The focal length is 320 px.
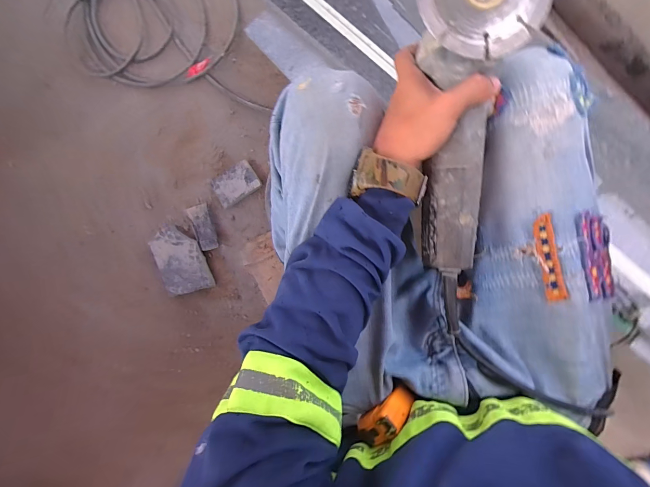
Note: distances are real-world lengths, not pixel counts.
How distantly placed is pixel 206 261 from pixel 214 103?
0.404m

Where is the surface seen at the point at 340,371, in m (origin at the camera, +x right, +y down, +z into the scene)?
(0.015, 0.118, 0.291)

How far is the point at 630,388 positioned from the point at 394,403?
84.7 cm

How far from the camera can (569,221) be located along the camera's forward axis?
30.5 centimetres

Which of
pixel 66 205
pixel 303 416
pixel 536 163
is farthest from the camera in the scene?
pixel 66 205

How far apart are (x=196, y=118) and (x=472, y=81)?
73.0 centimetres

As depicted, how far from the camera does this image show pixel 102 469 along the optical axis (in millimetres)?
1126

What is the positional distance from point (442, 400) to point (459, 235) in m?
0.162

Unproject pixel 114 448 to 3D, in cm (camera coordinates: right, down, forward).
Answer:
(-79.2, 77.2, 118.6)

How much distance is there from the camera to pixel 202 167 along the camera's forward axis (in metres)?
0.812

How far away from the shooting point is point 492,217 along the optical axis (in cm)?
32.7

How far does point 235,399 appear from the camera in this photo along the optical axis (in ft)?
0.763

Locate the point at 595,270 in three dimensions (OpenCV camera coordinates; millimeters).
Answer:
(270, 27, 315)

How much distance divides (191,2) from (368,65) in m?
0.552

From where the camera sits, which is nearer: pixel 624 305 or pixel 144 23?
pixel 624 305

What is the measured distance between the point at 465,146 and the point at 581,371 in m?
0.251

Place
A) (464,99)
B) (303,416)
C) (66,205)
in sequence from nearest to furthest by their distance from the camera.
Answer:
1. (303,416)
2. (464,99)
3. (66,205)

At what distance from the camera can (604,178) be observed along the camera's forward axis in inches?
22.04

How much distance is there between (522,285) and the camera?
323 millimetres

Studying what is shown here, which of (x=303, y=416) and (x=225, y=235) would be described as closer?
(x=303, y=416)

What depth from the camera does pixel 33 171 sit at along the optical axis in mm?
769

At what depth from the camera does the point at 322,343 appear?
0.867 feet

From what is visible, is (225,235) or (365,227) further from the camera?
(225,235)
